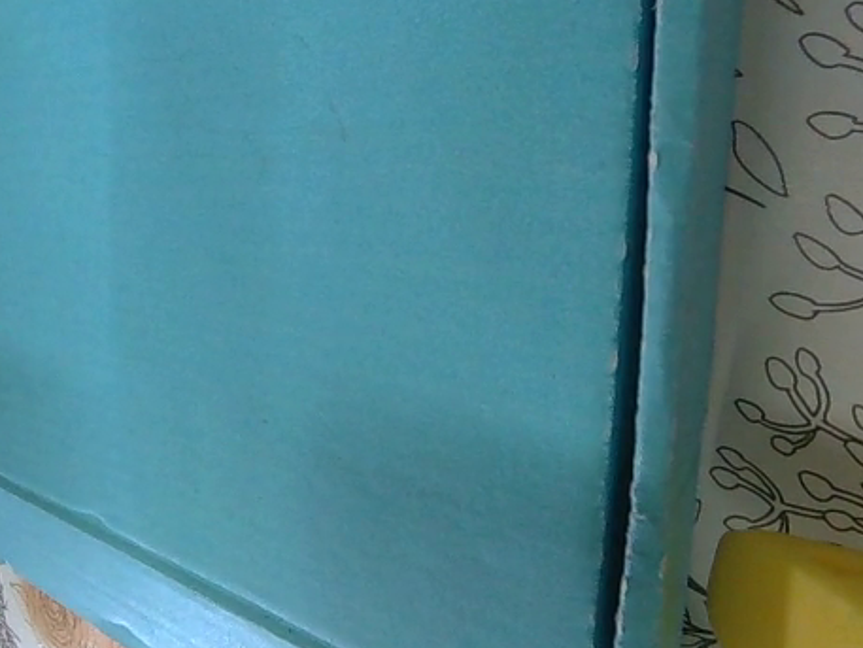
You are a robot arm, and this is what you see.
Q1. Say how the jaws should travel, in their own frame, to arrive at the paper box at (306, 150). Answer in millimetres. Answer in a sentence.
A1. Move 5 mm to the left, 45 mm up and 35 mm forward.

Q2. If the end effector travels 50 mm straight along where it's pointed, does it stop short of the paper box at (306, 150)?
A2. no

